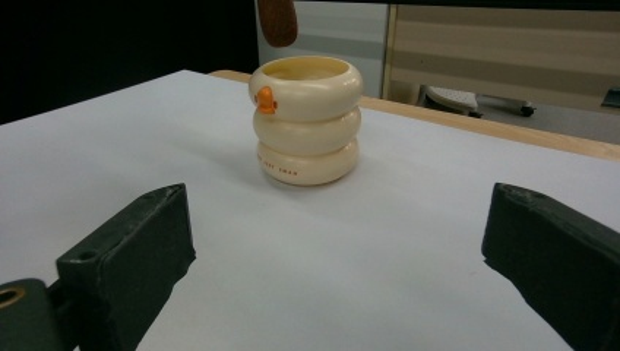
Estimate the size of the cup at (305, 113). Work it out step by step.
Real span ≈ 12.6 cm
Endpoints: (305, 56), (305, 185)
Span in the image = 185 - 56 = 129 px
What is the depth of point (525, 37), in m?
1.124
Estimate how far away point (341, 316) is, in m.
0.190
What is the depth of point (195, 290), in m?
0.209
